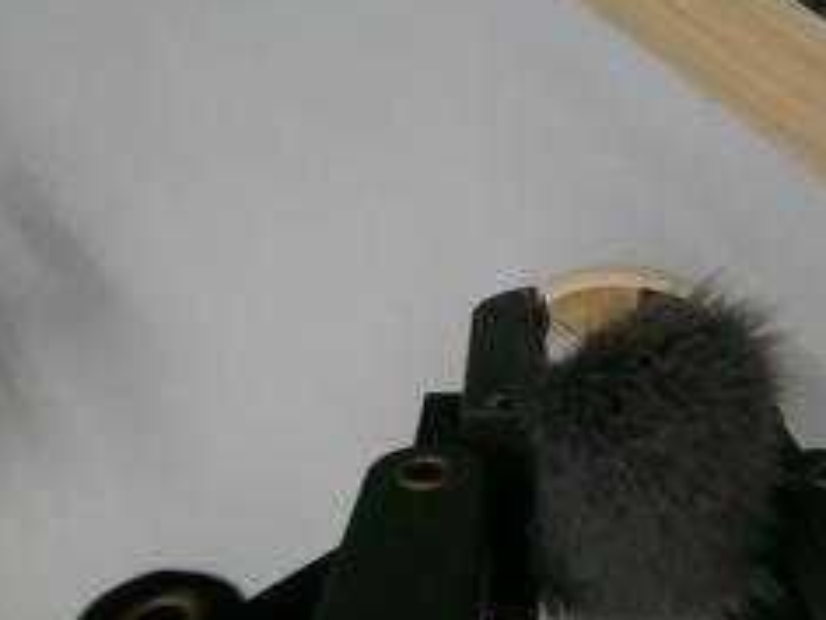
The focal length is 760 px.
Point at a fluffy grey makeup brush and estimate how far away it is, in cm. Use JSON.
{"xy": [656, 478], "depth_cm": 7.0}
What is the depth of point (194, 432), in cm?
35.5
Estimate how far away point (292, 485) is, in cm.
33.9
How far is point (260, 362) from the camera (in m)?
0.365
